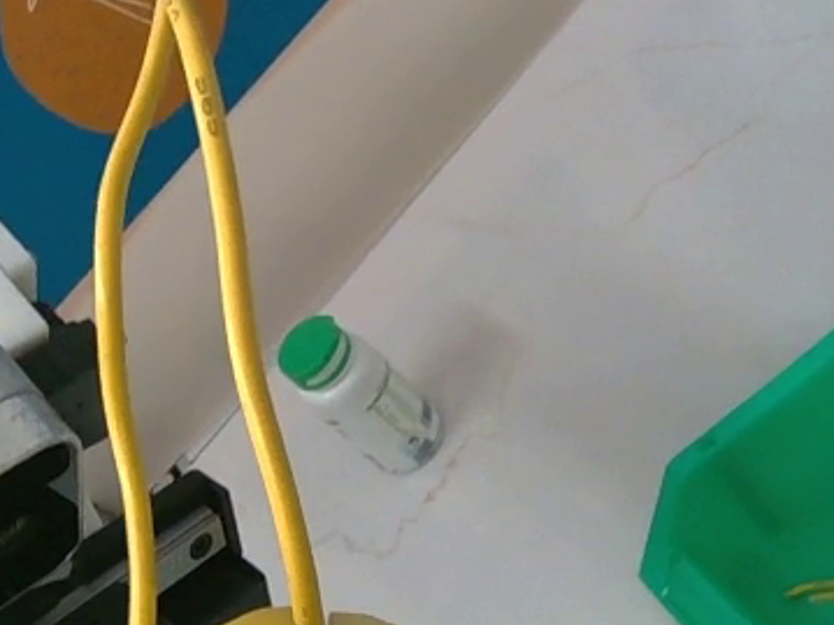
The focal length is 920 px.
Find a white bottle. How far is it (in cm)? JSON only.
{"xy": [340, 375], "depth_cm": 48.5}
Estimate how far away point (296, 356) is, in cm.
49.2
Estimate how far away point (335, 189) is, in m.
0.735
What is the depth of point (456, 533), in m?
0.497
